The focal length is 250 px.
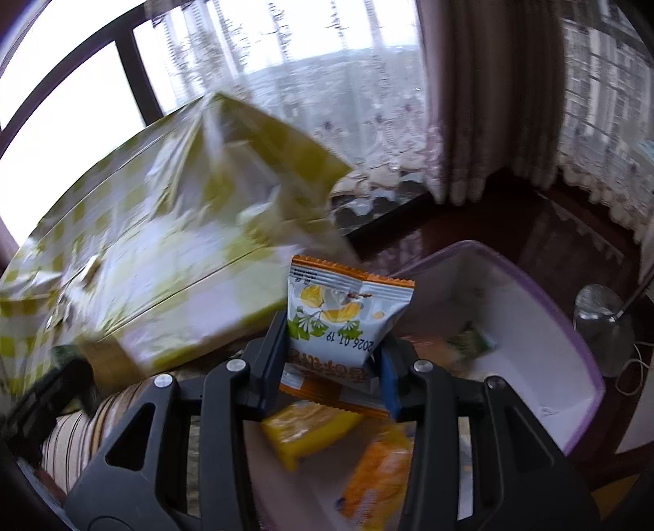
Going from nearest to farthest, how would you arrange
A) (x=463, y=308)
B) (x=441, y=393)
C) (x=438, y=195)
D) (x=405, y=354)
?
1. (x=441, y=393)
2. (x=405, y=354)
3. (x=463, y=308)
4. (x=438, y=195)

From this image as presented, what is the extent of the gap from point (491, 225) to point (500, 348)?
86.0 centimetres

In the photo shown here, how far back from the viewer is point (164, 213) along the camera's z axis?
1.203 feet

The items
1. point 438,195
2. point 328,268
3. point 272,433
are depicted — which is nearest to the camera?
point 328,268

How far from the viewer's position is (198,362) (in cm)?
20.6

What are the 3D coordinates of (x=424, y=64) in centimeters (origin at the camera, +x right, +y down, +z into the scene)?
(33.6, -70.8, 65.8)

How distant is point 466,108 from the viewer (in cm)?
65.6

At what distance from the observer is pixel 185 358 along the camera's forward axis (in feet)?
0.656

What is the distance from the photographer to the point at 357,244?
1.056m

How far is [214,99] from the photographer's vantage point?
296mm

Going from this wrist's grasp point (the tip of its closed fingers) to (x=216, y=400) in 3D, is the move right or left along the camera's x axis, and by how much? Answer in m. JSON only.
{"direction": "left", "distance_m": 0.036}

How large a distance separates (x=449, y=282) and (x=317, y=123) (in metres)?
0.712

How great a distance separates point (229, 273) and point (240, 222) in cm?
6.9

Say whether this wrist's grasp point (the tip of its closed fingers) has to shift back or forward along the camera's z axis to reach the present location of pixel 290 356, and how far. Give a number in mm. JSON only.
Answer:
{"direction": "back", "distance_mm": 23}

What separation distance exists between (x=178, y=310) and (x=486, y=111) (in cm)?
104.4

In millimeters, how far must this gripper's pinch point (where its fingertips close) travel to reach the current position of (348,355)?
31

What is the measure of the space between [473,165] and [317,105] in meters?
0.649

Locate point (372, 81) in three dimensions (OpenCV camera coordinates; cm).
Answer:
(14.5, -62.3, 70.6)

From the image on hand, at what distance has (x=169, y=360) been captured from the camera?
7.69 inches

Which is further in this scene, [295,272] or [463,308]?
[463,308]

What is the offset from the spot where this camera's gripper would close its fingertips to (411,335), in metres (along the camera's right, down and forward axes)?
(0.103, 0.060, 0.177)

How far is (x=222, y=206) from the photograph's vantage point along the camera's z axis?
30.5 centimetres

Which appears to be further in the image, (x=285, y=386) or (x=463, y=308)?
(x=463, y=308)

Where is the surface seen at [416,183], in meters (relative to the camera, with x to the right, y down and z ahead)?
(0.384, -0.346, 1.053)

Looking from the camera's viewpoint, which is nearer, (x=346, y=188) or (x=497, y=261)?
(x=497, y=261)

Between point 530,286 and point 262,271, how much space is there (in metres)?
0.284

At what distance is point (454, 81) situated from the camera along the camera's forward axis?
0.586 meters
